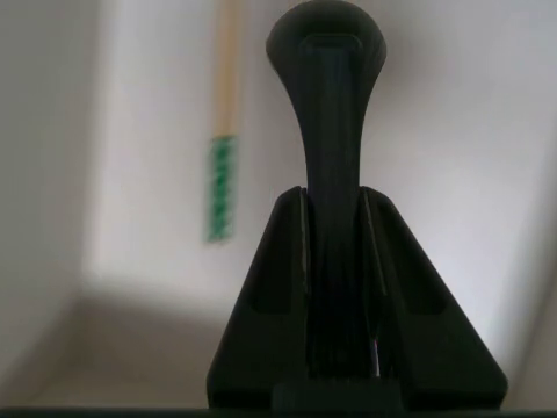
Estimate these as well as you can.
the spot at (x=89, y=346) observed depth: 311 millimetres.
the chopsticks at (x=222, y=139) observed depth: 273 millimetres.
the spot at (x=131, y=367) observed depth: 310 millimetres.
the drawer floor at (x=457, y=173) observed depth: 246 millimetres.
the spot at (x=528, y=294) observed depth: 248 millimetres.
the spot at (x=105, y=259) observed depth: 300 millimetres.
